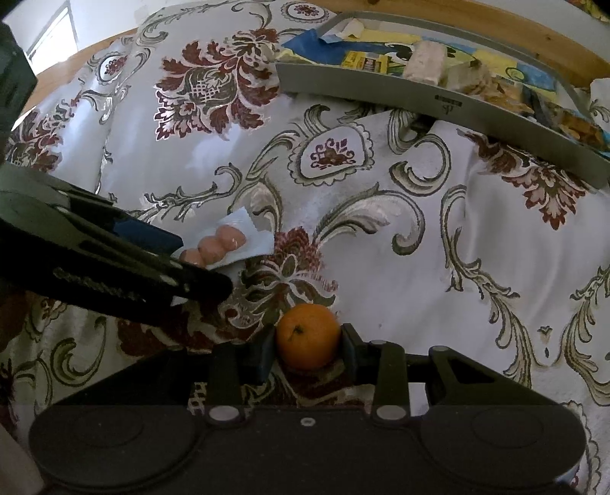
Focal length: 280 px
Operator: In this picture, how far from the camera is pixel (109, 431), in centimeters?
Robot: 4.1 centimeters.
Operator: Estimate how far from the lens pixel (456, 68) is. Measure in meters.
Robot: 0.196 meters.
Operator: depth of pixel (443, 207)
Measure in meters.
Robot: 0.181 meters.
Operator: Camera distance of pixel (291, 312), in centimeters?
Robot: 14.1 centimeters.
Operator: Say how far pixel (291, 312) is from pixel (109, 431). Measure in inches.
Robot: 4.2 inches.
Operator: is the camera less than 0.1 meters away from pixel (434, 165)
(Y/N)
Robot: N.
